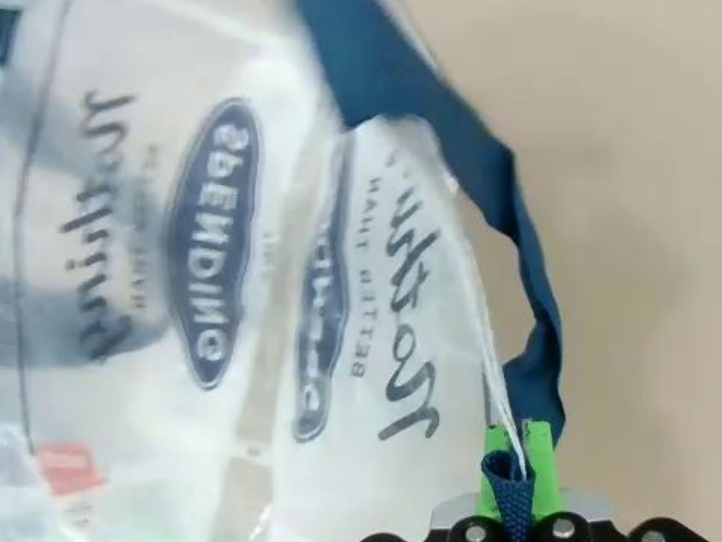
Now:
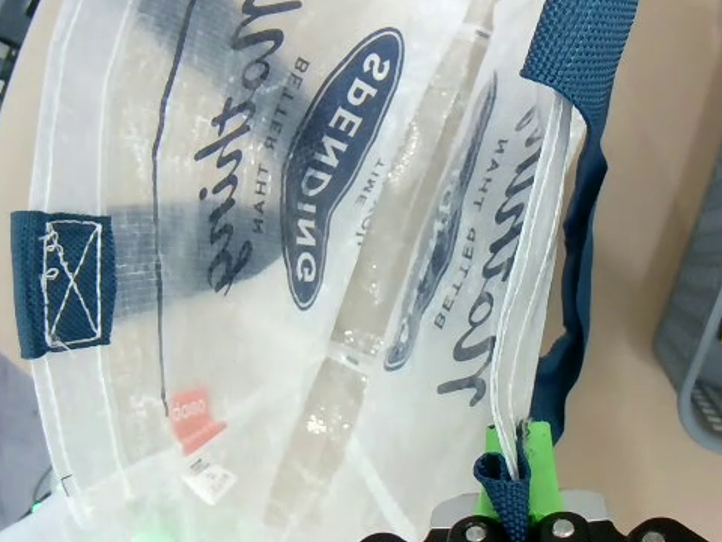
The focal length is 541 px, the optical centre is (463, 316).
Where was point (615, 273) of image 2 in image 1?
[550, 272]
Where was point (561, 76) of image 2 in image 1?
moved
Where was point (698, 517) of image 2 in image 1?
[665, 508]
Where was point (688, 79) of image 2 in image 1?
[609, 67]
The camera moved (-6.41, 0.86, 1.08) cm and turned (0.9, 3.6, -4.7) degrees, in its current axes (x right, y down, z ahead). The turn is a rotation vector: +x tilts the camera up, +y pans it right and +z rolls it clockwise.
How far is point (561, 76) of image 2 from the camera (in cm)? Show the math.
In image 1: it moved, so can't triangulate
Depth ≈ 10.5 cm
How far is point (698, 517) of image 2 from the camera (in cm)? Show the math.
In image 1: (665, 508)
Lens distortion: too large to triangulate
Depth ≈ 37.1 cm
